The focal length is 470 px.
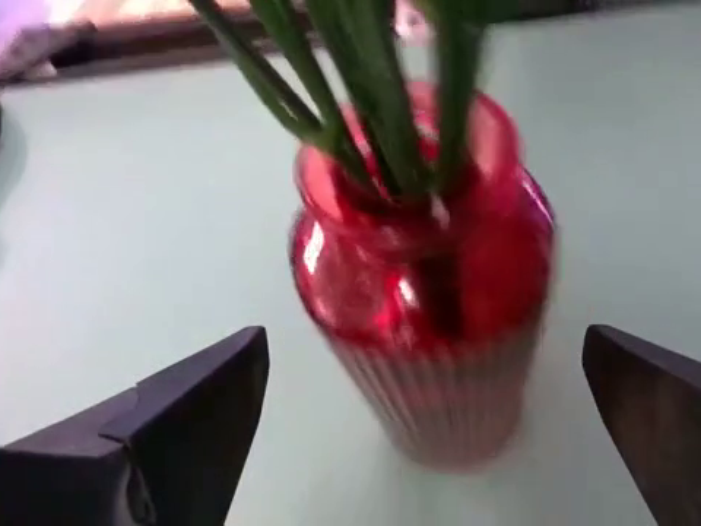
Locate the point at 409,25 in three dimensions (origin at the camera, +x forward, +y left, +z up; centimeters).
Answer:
(27.9, -3.5, 14.1)

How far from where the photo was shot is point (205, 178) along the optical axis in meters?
0.26

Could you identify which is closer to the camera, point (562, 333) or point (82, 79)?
point (562, 333)

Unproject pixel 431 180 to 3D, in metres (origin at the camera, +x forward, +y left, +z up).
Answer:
(0.080, -0.014, 0.014)

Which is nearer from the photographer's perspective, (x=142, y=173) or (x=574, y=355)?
(x=574, y=355)

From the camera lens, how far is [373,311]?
0.09 m

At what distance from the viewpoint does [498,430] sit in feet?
0.47

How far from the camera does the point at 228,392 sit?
87 millimetres

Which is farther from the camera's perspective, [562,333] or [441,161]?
[562,333]

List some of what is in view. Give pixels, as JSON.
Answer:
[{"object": "red glass vase", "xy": [422, 314]}]

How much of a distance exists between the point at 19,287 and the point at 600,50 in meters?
0.33

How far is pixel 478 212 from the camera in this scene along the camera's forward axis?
7.9 centimetres

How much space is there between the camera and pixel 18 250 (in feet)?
0.88

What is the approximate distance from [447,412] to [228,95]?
245 mm

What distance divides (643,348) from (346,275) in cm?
5.9

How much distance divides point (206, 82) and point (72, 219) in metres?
0.12

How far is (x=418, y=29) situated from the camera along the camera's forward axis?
0.28 m

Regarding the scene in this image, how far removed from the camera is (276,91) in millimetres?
83
